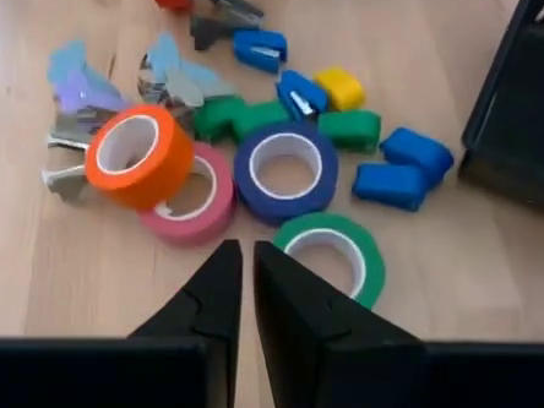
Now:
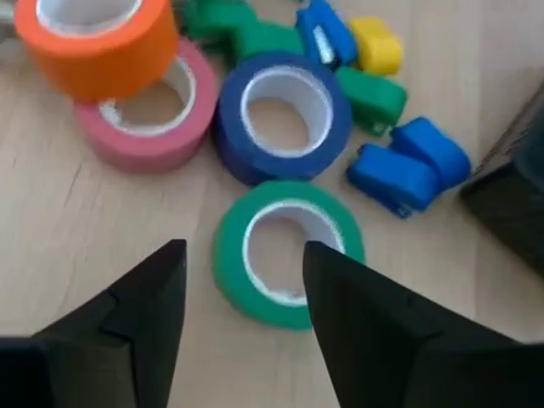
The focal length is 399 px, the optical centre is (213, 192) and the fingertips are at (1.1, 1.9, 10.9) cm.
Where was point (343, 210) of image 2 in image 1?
[353, 224]
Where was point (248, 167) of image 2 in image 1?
[268, 216]
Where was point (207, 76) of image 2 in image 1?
[221, 160]
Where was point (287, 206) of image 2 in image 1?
[305, 235]
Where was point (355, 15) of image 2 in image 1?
[321, 68]
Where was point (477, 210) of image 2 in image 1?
[478, 182]
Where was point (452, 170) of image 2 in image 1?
[436, 163]
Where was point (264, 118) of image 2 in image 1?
[275, 173]
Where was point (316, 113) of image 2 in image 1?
[312, 157]
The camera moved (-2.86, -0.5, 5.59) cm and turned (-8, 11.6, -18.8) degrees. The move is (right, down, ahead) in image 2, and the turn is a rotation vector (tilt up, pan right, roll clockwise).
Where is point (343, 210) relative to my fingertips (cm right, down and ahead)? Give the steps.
Match in image 1: (353, 224)
Lens distortion: small
With the camera's turn undone = (353, 224) rotated by (8, -11.6, 18.8) degrees = (260, 197)
Parallax in x = 260 − 343 = -83 px
Pixels from centre = 260 − 213 = 47 px
Depth = (focal length × move right − pixels from centre × move ahead) / parallax = (399 × (-2.86) − 47 × 5.59) / (-83) = (-1141.14 − 262.73) / (-83) = -1403.87 / (-83) = 16.9 cm
Right of the camera = (x − centre x) × depth / focal length = (343 − 213) × 16.9 / 399 = 5.5 cm
Down from the camera = (y − centre y) × depth / focal length = (210 − 192) × 16.9 / 399 = 0.8 cm
From the fingertips = (right, down, depth) − fingertips = (5.5, 0.8, 16.9) − (1.1, 1.9, 10.9) = (4.4, -1.1, 6.0) cm
Between the fingers? no
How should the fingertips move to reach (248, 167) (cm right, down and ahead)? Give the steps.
Match in image 1: (268, 216)
Lens distortion: small
With the camera's turn undone = (268, 216) rotated by (8, -11.6, 18.8) degrees = (187, 164)
Parallax in x = 187 − 248 = -61 px
Pixels from centre = 187 − 213 = -26 px
Depth = (focal length × move right − pixels from centre × move ahead) / parallax = (399 × (-2.86) − (-26) × 5.59) / (-61) = (-1141.14 − (-145.34)) / (-61) = -995.8 / (-61) = 16.3 cm
Right of the camera = (x − centre x) × depth / focal length = (248 − 213) × 16.3 / 399 = 1.4 cm
Down from the camera = (y − centre y) × depth / focal length = (167 − 192) × 16.3 / 399 = -1.0 cm
From the fingertips = (right, down, depth) − fingertips = (1.4, -1.0, 16.3) − (1.1, 1.9, 10.9) = (0.3, -2.9, 5.4) cm
Between the fingers? no
